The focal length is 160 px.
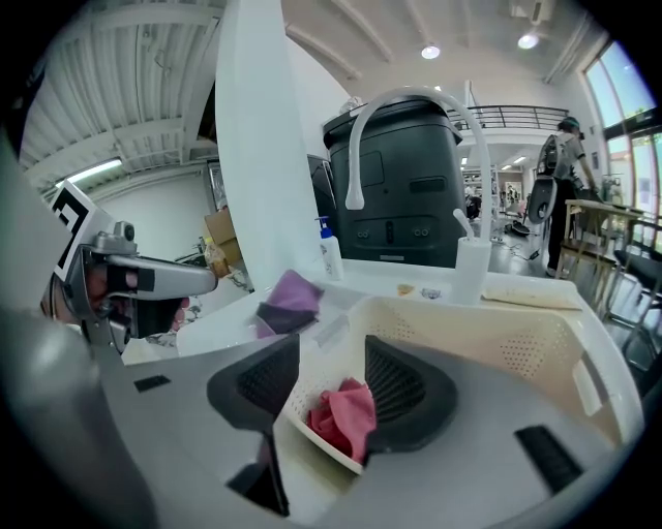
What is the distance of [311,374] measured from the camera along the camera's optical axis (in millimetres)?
184

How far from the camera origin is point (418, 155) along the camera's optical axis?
0.422m

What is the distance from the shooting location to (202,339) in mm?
241

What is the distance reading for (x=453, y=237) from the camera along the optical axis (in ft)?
1.510

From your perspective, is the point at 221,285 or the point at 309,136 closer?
the point at 221,285

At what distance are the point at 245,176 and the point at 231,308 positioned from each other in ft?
1.093

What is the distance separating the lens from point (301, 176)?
18.87 inches

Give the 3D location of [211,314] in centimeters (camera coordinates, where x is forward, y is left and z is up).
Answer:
(29.9, 27.7, -12.2)

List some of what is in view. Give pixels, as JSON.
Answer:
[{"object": "red towel", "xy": [341, 413]}]

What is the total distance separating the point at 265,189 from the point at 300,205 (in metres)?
0.128

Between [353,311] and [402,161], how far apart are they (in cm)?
51.5

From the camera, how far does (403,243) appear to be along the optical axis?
0.554 m

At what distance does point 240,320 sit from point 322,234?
0.283 meters

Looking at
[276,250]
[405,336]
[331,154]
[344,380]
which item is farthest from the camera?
[331,154]

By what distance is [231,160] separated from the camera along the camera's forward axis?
0.372 meters

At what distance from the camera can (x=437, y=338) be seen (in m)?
0.232

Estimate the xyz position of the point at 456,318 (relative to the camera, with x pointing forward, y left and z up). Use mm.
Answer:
(208, -206, -94)

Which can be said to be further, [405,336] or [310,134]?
[310,134]
